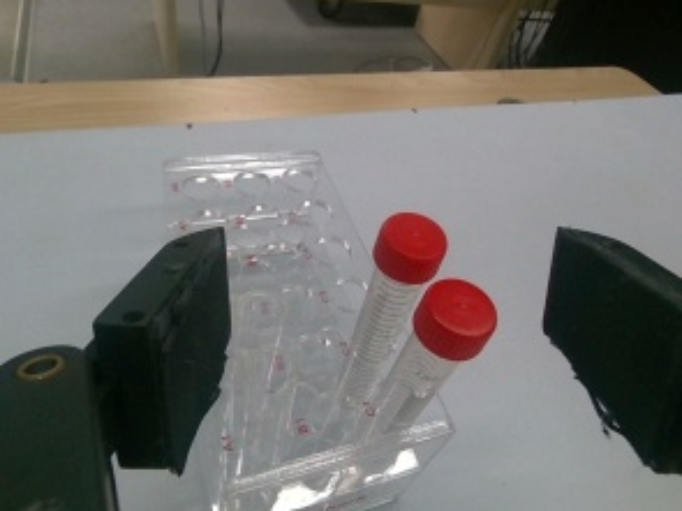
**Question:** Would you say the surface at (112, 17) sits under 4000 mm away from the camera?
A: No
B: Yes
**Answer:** B: Yes

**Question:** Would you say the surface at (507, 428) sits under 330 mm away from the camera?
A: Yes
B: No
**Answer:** A: Yes

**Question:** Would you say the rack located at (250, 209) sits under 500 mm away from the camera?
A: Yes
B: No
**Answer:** A: Yes

